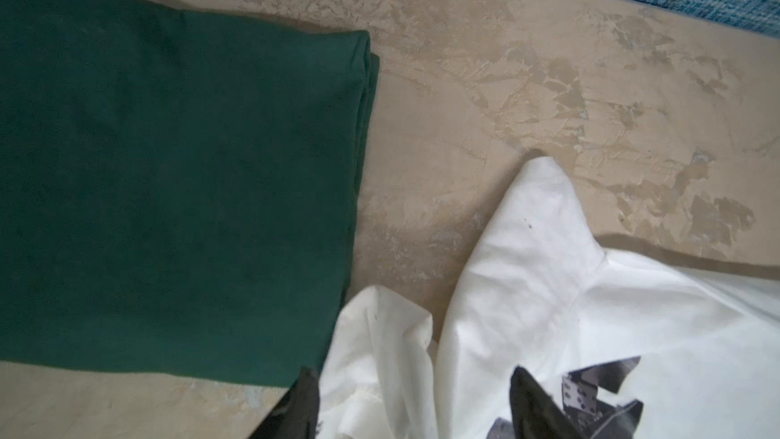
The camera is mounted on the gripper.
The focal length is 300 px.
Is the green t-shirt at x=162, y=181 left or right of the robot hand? left
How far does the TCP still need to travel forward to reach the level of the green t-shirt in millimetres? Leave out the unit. 117
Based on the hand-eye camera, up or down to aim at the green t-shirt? up
